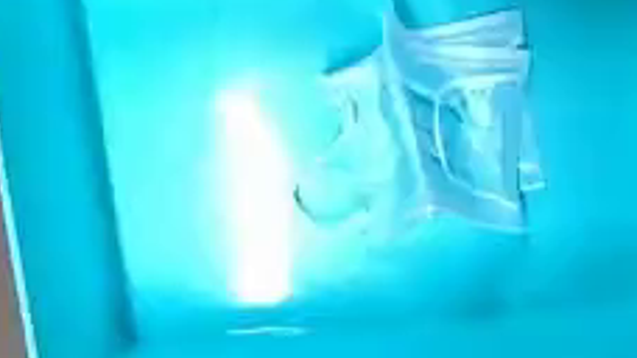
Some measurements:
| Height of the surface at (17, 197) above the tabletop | 8.4 cm. |
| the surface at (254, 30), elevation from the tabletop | 0.0 cm. |
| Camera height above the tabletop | 57.1 cm. |
